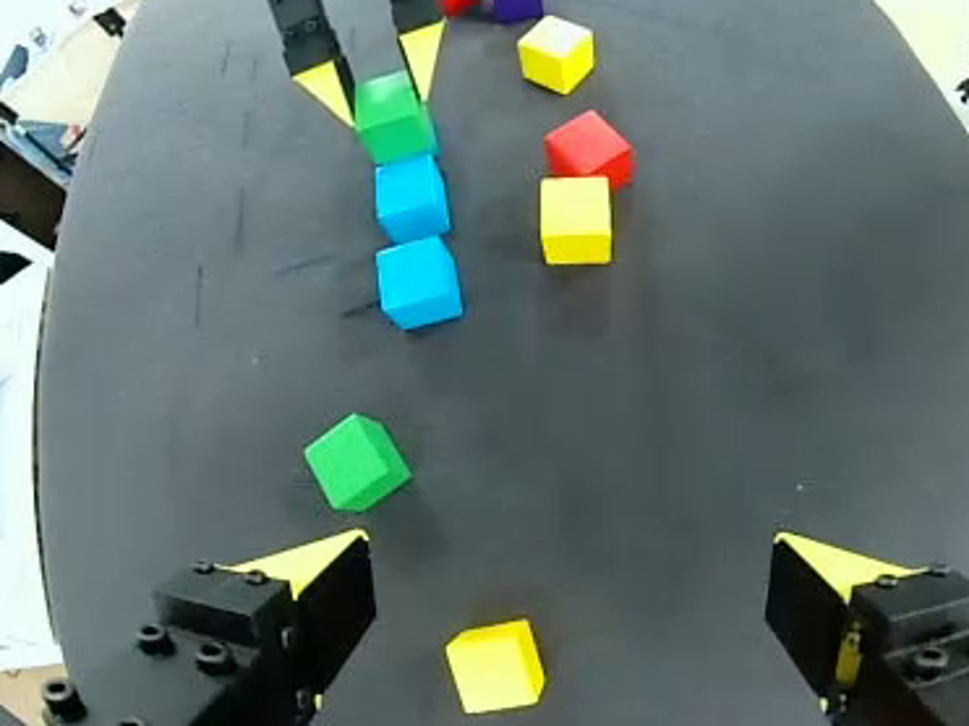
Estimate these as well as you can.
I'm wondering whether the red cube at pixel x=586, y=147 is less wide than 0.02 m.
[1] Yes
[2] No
[2] No
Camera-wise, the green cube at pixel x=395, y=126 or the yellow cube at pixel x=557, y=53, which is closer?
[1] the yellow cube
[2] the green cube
[2] the green cube
